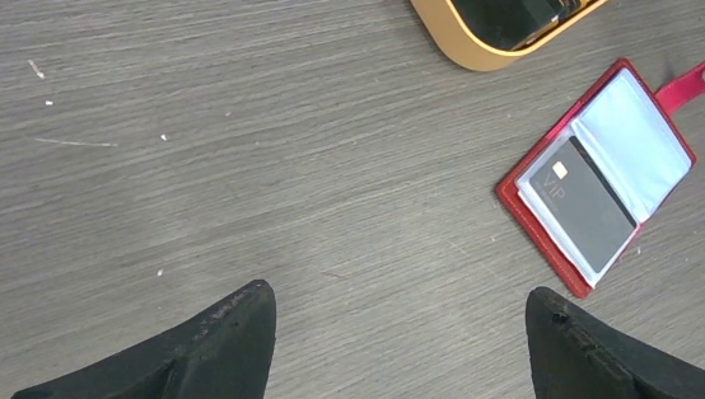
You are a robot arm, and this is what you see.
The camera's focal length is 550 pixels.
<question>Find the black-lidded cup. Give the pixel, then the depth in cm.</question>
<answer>I don't see any black-lidded cup in this image.</answer>
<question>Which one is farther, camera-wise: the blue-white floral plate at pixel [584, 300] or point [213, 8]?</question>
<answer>I'd need a view that shows the blue-white floral plate, and this one doesn't.</answer>
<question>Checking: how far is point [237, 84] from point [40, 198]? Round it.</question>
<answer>approx. 12 centimetres</answer>
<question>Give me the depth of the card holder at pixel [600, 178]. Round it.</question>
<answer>approx. 38 centimetres</answer>
